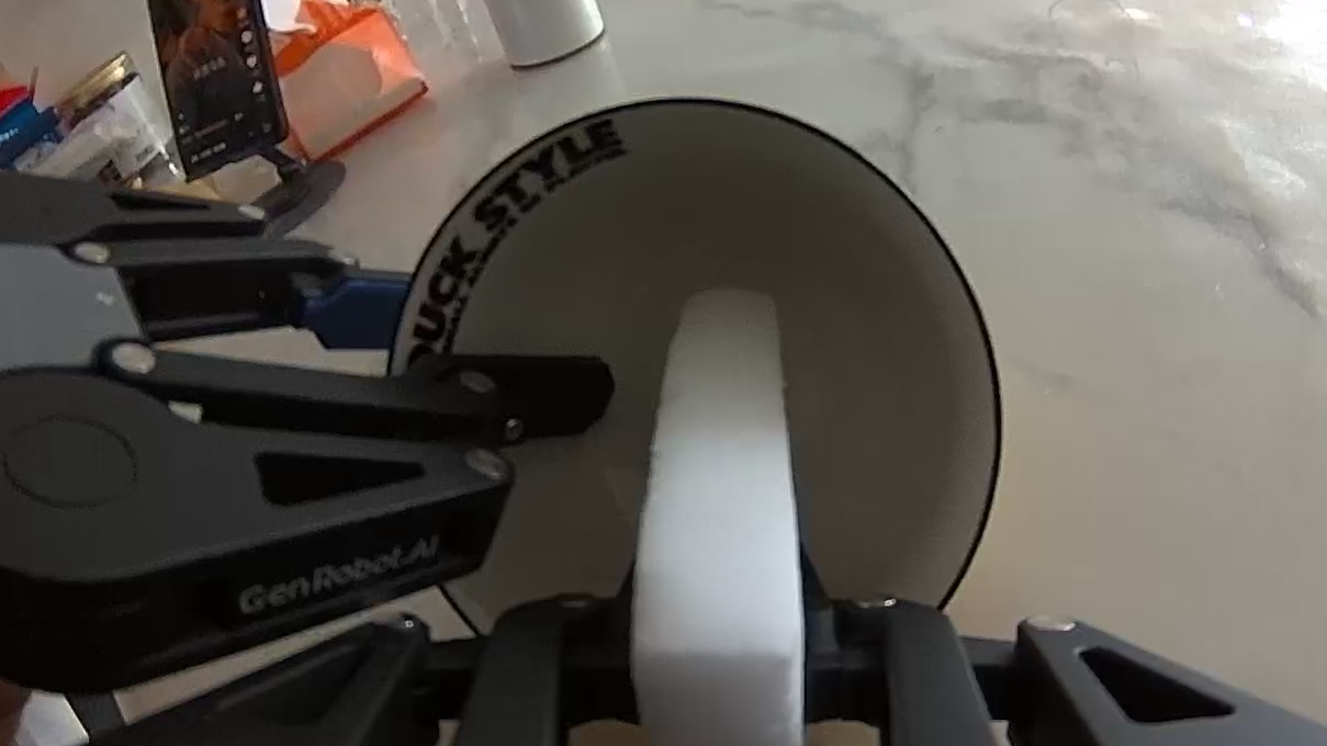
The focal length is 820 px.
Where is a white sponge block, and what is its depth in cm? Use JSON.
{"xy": [718, 632], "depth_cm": 8.1}
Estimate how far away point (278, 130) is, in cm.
36.8
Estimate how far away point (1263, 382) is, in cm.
19.1
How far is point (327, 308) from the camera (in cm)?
15.6
